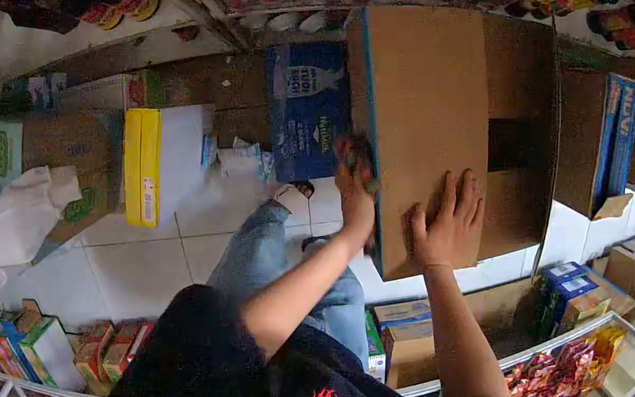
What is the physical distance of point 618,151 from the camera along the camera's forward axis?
40.5cm

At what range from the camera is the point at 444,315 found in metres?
0.36

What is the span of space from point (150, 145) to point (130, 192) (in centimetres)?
11.1

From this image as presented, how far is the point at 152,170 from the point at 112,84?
25.4cm

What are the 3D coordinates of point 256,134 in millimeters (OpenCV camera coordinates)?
(-184, -191, 945)

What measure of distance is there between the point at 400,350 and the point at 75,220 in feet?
3.51

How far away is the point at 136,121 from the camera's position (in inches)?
22.36

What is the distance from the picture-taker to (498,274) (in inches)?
49.55

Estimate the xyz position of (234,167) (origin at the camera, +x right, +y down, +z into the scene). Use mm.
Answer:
(-265, -98, 1008)

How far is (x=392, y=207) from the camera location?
43.6 centimetres

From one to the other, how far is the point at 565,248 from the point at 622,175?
1172mm

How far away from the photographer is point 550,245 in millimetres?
1309

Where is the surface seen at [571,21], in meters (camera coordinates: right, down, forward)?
(0.575, -0.421, 0.490)

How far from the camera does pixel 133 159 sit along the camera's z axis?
0.59 meters

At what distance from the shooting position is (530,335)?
1.23 meters

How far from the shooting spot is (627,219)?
1.29 metres
